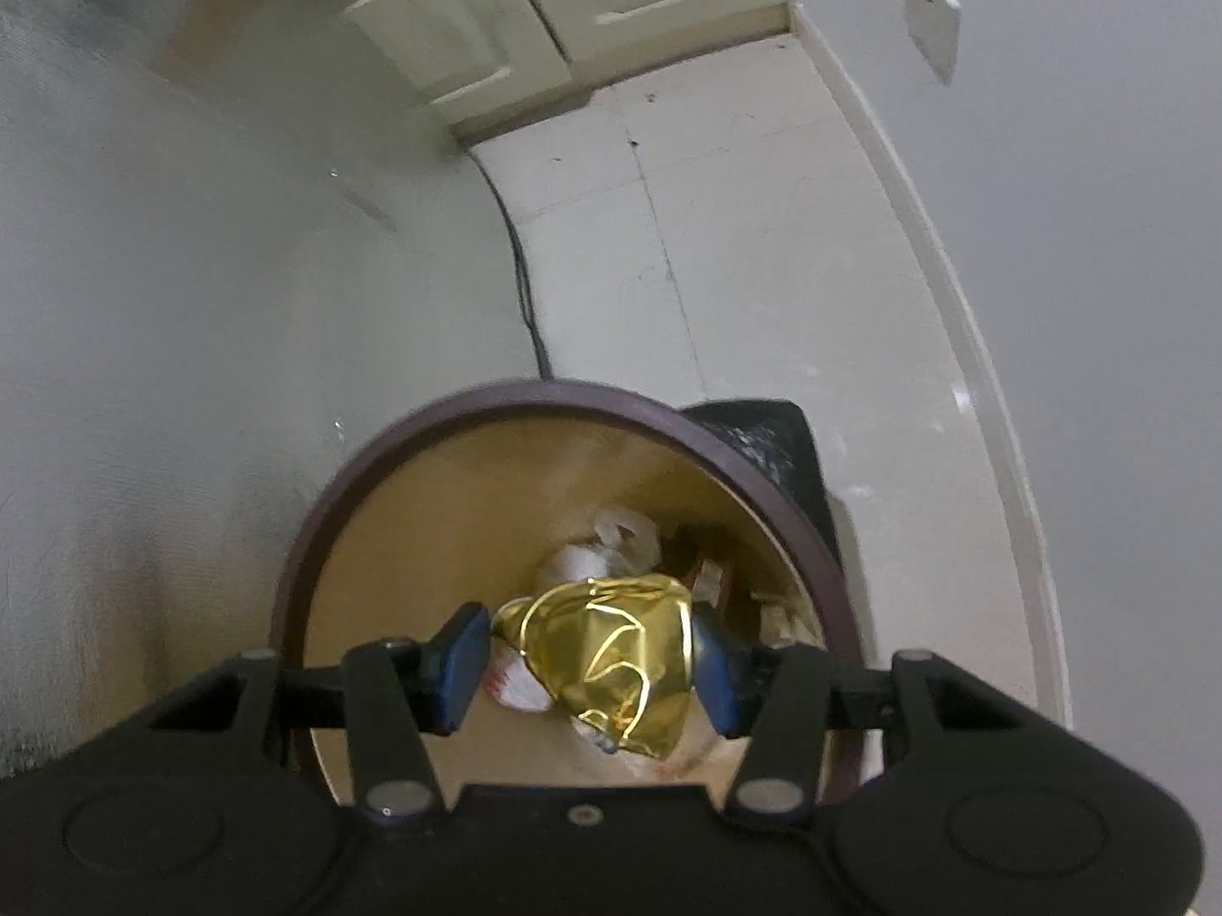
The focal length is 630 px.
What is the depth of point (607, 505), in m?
0.406
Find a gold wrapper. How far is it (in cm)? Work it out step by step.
Location: (607, 643)
Opposite edges: (590, 578), (596, 728)
Size in the image = √((596 − 590)² + (728 − 578)²) = 150 px
True size ≈ 3.3 cm
Depth = focal length × true size ÷ size in the image = 630 × 3.3 ÷ 150 = 13.9 cm
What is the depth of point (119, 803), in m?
0.044
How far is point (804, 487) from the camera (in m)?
0.455
